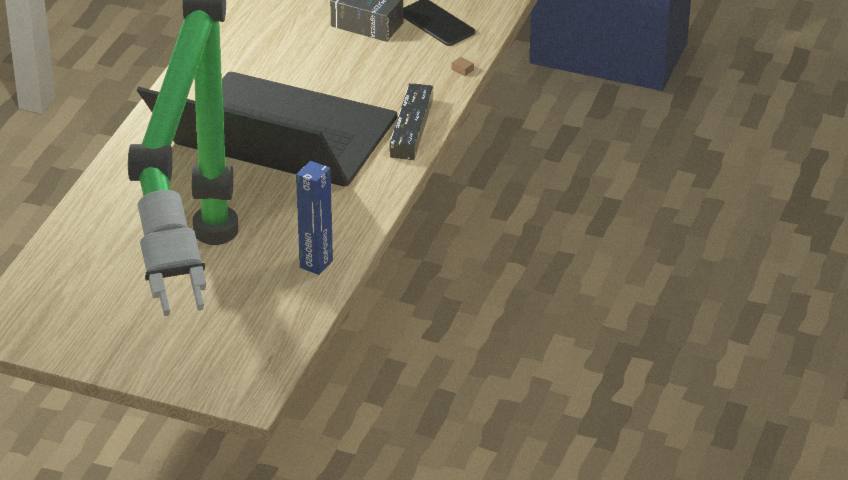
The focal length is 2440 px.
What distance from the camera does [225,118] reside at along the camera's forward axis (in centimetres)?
433.9

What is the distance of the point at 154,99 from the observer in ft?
14.350

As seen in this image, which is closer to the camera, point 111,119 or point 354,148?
point 354,148

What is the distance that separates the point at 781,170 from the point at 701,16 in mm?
659

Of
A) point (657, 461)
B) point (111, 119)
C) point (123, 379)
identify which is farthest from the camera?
point (111, 119)

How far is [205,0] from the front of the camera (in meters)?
4.074

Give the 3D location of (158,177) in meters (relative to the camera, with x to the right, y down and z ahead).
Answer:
(-0.437, -0.103, 4.024)

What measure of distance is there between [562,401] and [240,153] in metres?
0.980

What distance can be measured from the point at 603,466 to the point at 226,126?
1.109 metres

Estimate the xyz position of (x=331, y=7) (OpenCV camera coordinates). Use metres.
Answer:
(-0.183, -0.461, 4.843)

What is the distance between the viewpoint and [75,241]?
170.77 inches

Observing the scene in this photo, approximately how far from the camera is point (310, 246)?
4.234 m

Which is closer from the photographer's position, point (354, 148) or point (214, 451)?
point (354, 148)

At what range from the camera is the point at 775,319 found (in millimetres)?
5268

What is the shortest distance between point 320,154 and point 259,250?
0.203m

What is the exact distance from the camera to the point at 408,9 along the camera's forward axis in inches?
193.18

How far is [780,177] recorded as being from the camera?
18.579 ft
